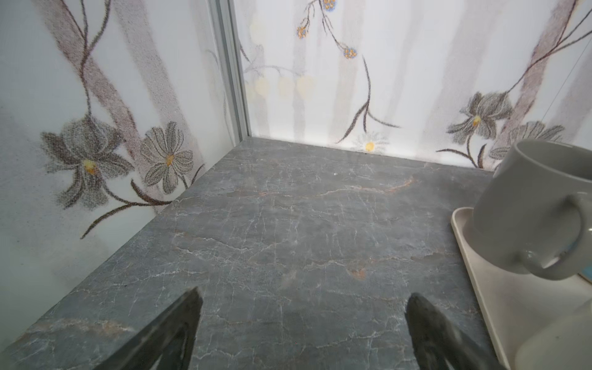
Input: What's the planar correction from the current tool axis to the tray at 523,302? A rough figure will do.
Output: 21 cm to the right, 10 cm down
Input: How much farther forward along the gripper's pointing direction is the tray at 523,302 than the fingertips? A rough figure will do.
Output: ~7 cm
